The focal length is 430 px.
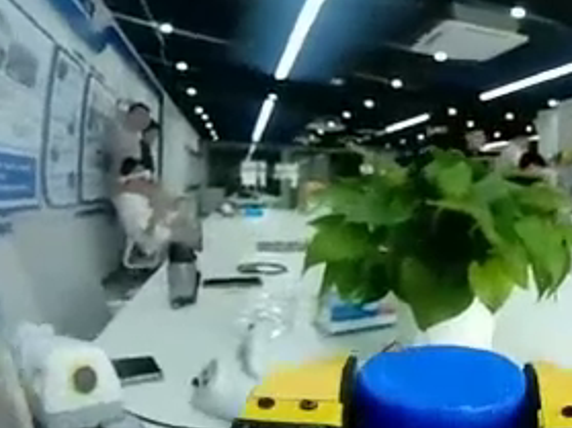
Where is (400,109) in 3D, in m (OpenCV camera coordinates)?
(1.477, -1.366, 5.396)

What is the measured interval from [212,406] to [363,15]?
4014 millimetres

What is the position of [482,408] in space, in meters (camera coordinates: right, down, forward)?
(0.036, 0.041, 0.076)

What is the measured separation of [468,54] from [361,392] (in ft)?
14.921

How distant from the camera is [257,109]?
607.3cm

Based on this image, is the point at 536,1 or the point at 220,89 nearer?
the point at 536,1

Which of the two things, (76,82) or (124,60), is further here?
(124,60)

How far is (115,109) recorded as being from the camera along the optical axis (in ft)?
14.193

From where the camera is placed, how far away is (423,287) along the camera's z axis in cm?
48.4

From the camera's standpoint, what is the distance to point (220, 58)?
17.260 feet

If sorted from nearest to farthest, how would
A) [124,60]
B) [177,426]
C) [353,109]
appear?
[177,426], [124,60], [353,109]

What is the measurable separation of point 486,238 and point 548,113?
16.211ft

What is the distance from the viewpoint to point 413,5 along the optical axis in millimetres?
3452

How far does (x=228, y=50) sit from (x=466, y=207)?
5.000 m

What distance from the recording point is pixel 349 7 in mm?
3712

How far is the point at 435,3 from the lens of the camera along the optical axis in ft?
10.933

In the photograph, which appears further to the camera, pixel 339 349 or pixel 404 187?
pixel 339 349

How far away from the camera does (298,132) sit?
5.852 meters

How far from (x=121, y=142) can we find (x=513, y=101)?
15.278 feet

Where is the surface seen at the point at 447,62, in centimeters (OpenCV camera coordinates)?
(176.6, -170.8, 439.5)

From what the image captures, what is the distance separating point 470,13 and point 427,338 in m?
3.670

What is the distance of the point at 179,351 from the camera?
66.5 centimetres

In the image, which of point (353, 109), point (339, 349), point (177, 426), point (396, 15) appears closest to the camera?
point (177, 426)
